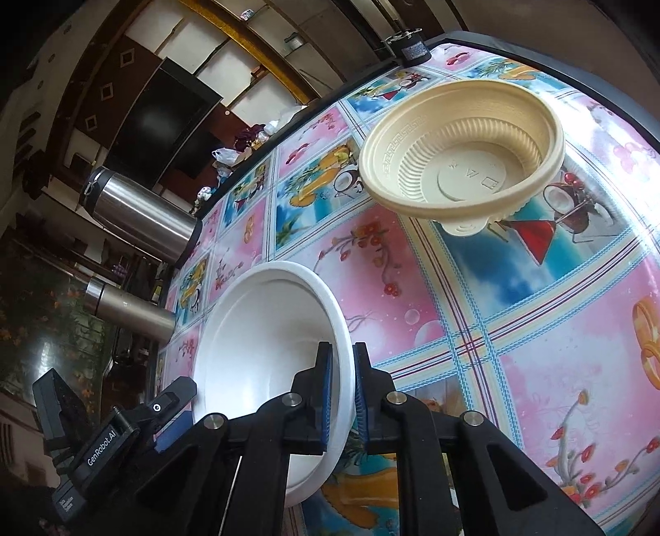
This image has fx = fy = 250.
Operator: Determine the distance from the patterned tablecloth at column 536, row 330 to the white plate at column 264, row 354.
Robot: 6.9 inches
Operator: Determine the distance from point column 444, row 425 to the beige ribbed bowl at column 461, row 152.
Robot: 7.7 inches
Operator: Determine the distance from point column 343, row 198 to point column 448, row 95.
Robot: 5.4 inches
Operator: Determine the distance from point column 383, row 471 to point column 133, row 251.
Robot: 141.7 inches
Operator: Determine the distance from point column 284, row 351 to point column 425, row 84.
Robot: 13.8 inches
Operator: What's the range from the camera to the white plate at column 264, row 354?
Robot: Close to 6.9 inches.
